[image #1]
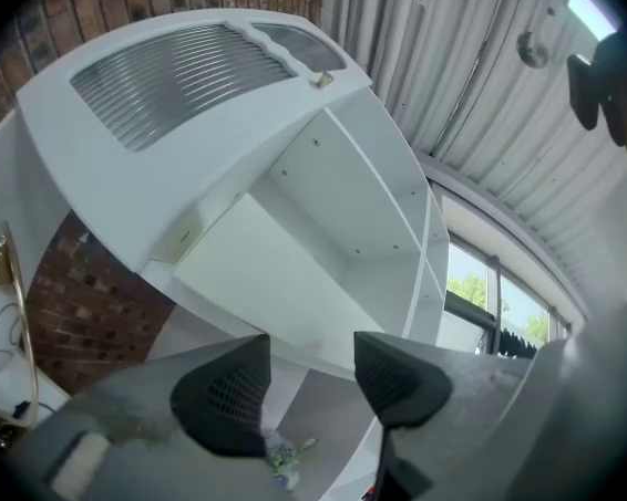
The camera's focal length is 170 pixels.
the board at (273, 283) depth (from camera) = 11.4 centimetres
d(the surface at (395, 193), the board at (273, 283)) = 64.2 centimetres
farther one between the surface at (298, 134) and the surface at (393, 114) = the surface at (393, 114)
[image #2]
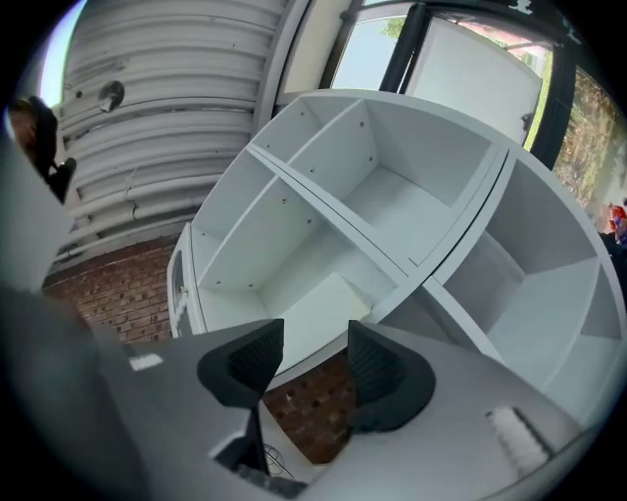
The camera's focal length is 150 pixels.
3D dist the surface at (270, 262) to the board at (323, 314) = 36.7 centimetres
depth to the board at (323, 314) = 14.7 centimetres
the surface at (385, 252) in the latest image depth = 16.4 centimetres
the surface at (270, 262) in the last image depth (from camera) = 47.7 centimetres
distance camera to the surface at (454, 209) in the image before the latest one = 116.6 centimetres
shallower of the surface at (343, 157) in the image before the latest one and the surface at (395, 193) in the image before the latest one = the surface at (343, 157) in the image before the latest one
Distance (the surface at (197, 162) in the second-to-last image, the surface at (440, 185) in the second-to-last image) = 164.1 centimetres
